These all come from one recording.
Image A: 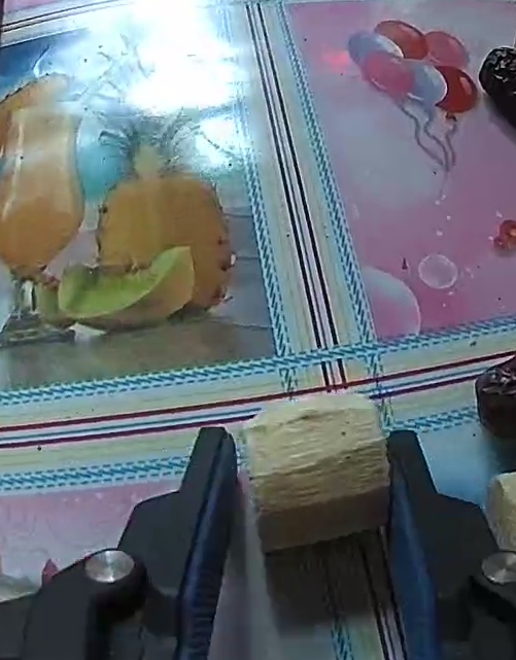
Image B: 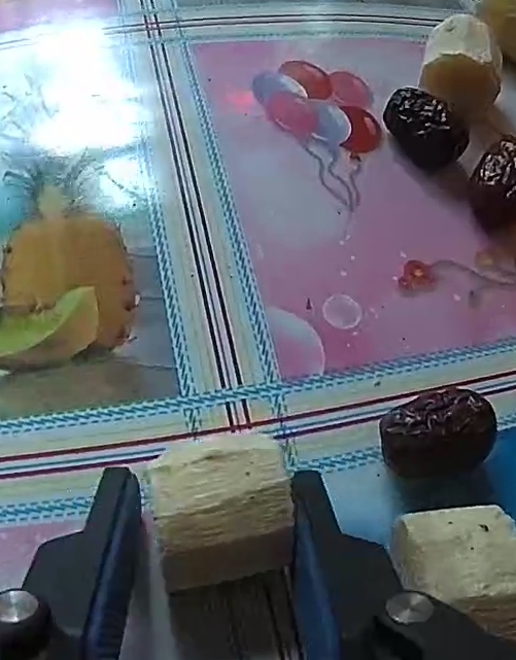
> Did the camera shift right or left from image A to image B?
right
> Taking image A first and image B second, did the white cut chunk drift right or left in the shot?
left
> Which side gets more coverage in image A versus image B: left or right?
left
